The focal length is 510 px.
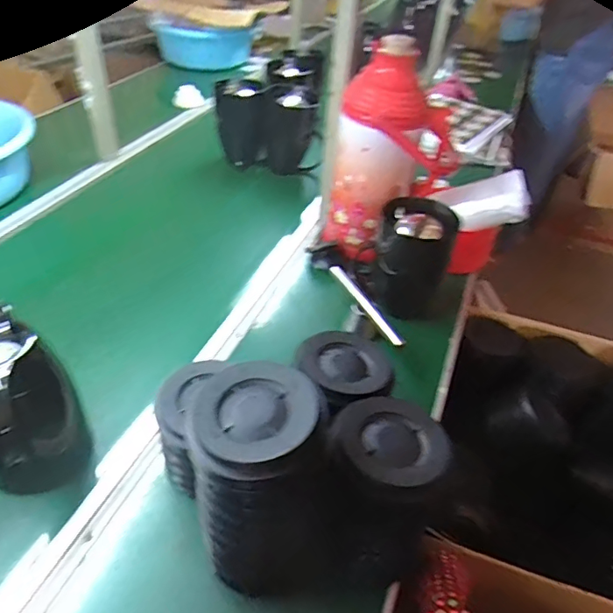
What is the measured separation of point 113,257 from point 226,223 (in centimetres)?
33.6

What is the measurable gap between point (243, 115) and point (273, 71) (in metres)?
0.224

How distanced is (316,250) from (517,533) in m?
0.630

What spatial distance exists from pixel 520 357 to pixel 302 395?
64.8 centimetres

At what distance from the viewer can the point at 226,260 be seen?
4.771ft

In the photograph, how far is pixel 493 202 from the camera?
99.2 cm

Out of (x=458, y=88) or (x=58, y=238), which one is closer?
(x=58, y=238)

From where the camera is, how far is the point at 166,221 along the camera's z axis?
56.33 inches

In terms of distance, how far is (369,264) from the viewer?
0.958 meters

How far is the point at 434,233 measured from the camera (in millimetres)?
839

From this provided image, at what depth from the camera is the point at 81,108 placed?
1199mm

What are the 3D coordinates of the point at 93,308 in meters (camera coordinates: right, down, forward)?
(-0.610, 0.006, 1.466)

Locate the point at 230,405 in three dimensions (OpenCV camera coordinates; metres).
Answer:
(-0.067, 0.088, 0.456)

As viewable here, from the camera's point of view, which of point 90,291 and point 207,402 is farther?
point 90,291

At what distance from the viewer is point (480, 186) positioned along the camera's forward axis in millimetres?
1131

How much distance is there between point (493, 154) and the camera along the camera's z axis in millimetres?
1564

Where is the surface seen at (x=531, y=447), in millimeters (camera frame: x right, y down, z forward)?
(384, 240, 874)

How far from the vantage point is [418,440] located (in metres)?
0.510

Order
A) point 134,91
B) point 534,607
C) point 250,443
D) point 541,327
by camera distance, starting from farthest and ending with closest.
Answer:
1. point 134,91
2. point 541,327
3. point 534,607
4. point 250,443

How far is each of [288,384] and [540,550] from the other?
638 mm

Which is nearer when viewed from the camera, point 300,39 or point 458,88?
point 458,88

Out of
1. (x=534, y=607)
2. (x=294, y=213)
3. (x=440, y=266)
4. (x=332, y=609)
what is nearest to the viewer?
(x=332, y=609)

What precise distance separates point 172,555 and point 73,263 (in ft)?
3.478
